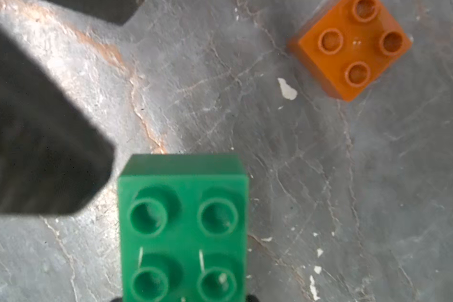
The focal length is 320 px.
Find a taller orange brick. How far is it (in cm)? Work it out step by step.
Position in the image: (351, 41)
Edges: (320, 9), (379, 75)
Span in the image = √((379 − 320)² + (75 − 9)²) = 89 px
Actual span ≈ 3.4 cm
Distance = focal length × actual span / span in the image = 320 × 3.4 / 89 = 12.2 cm
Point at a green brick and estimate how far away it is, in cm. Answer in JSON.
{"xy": [183, 194], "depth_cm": 7.7}
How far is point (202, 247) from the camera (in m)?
0.079
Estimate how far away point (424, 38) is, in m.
0.142
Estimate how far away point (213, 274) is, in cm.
8.0
